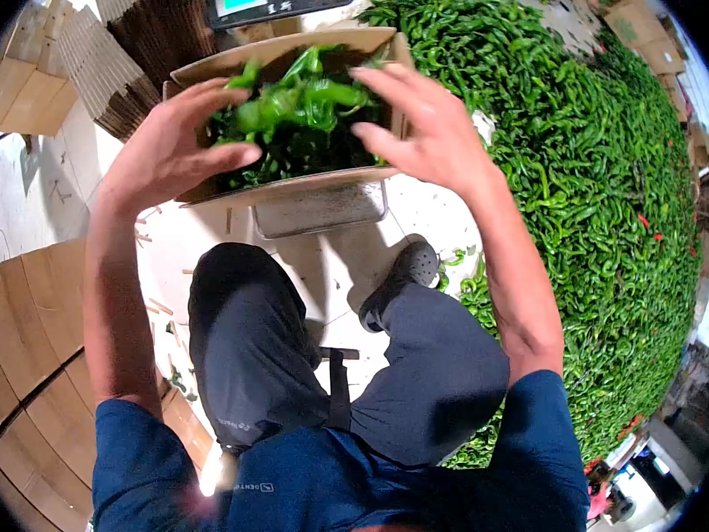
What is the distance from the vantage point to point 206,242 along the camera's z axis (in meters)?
0.637

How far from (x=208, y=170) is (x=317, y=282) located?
0.521 meters

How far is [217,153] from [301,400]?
32.8 centimetres

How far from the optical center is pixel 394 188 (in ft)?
2.168

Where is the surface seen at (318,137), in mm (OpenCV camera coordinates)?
(-54, -198, 383)

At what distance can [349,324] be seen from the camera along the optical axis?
735mm

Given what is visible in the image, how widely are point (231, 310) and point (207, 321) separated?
0.035 metres

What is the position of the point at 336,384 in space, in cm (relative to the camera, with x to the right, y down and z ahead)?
(-3.0, 20.7, 44.2)

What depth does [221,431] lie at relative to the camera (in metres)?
0.313

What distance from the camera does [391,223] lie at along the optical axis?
2.234 ft

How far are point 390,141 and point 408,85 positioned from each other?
56 mm

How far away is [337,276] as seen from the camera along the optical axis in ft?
2.294

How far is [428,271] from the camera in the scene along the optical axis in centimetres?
66.9

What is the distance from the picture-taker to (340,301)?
711 millimetres

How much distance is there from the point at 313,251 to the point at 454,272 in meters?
0.390

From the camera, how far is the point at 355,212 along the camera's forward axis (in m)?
0.575

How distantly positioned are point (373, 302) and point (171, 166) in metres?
0.573

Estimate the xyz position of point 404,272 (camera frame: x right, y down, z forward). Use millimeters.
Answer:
(123, 16, 657)
